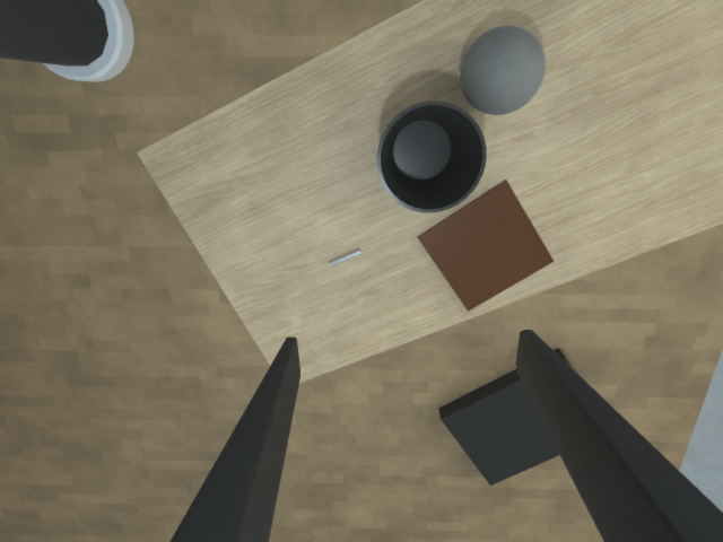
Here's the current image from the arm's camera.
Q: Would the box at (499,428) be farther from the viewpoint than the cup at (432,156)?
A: Yes
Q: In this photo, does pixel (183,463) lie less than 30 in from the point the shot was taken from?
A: Yes
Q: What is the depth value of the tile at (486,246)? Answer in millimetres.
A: 434
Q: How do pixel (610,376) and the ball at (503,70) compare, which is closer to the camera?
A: ball at (503,70)
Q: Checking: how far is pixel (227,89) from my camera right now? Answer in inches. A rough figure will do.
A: 15
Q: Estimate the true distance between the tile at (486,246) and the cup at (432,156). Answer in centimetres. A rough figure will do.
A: 11
